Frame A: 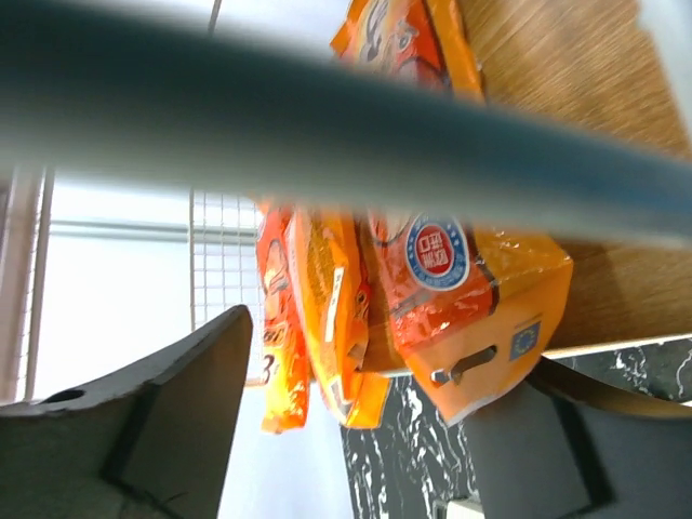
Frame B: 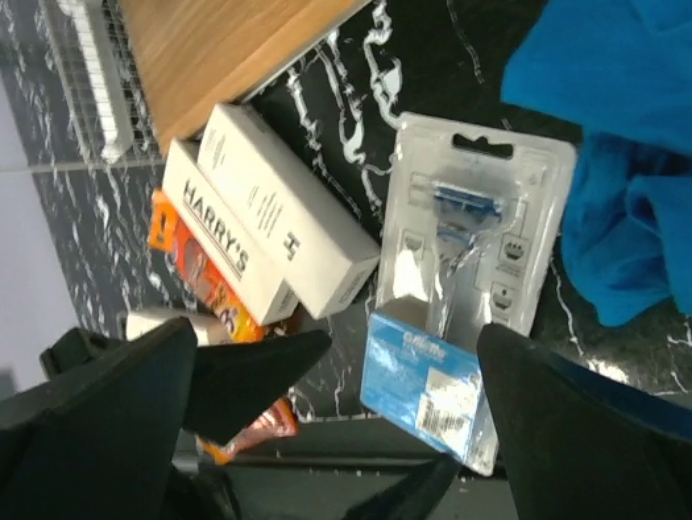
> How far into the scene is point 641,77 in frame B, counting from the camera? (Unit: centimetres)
18.9
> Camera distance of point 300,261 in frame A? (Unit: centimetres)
21.1
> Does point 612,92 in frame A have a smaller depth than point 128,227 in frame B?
yes
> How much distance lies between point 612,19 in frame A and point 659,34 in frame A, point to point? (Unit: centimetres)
1.4
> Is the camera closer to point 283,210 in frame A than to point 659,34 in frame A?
no
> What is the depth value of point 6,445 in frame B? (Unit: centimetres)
6.5
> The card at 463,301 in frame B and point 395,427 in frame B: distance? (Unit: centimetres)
12.1
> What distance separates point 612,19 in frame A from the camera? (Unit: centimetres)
10.0
